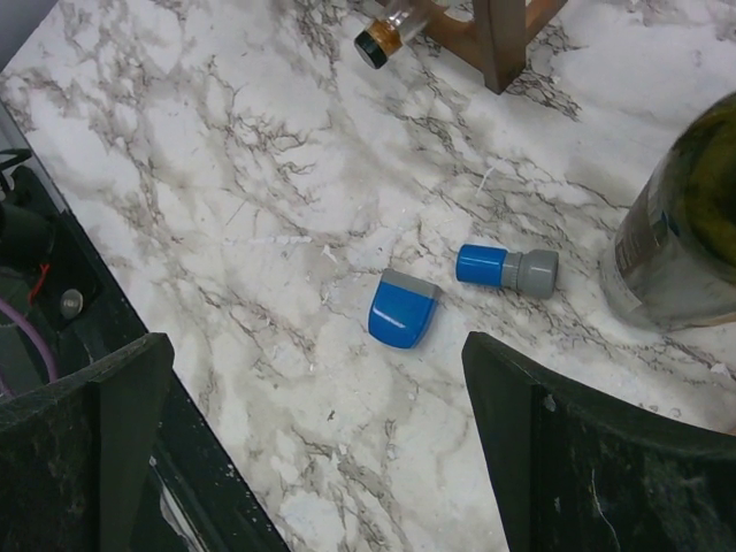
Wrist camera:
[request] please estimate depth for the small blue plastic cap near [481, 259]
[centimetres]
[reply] Around 34.0 centimetres.
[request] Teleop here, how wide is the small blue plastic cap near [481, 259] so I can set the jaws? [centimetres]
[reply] Around 3.0 centimetres.
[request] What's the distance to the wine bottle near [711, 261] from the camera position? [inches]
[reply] Around 6.6 inches.
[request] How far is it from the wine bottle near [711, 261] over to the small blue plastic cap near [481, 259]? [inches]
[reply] Around 6.9 inches.
